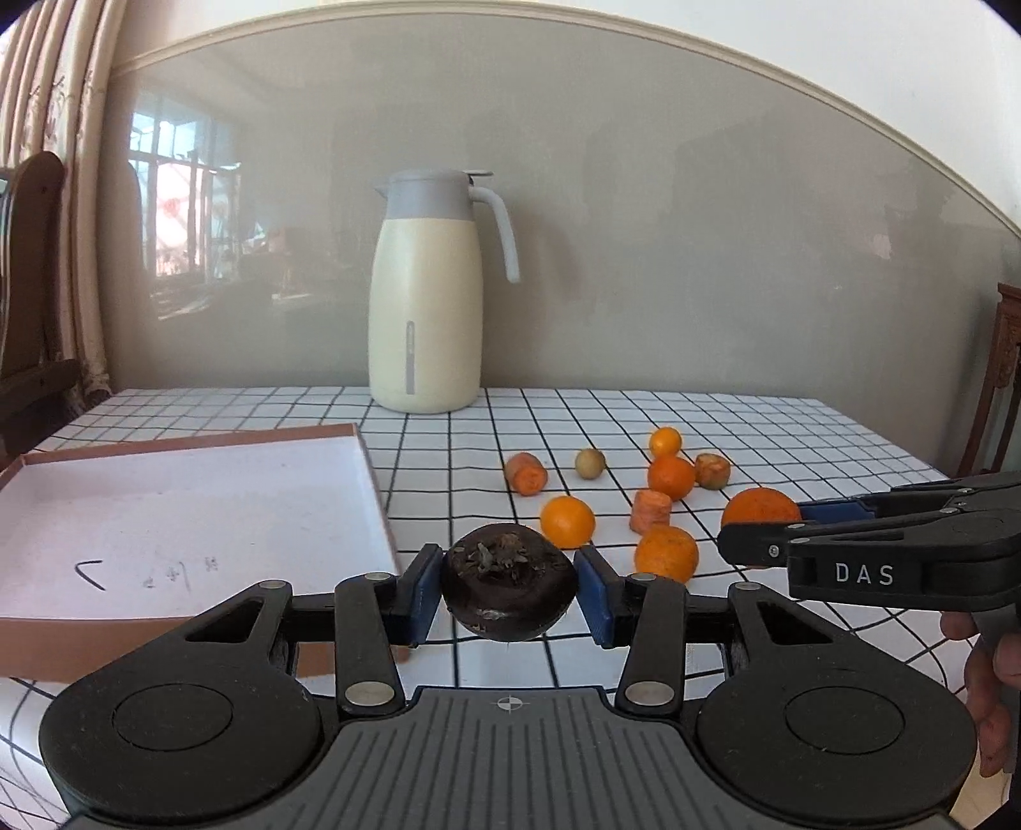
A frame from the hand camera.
Estimate the dark shrivelled fruit at pixel (x=505, y=583)'s real width, not how big it looks in the image. Answer in a sentence.
Answer:
The width across the dark shrivelled fruit at pixel (x=505, y=583) works out to 3.7cm.
quick check: the orange at pixel (x=668, y=551) or the dark shrivelled fruit at pixel (x=505, y=583) closer to cam? Answer in a sentence.
Answer:
Between the orange at pixel (x=668, y=551) and the dark shrivelled fruit at pixel (x=505, y=583), the one that comes first in depth is the dark shrivelled fruit.
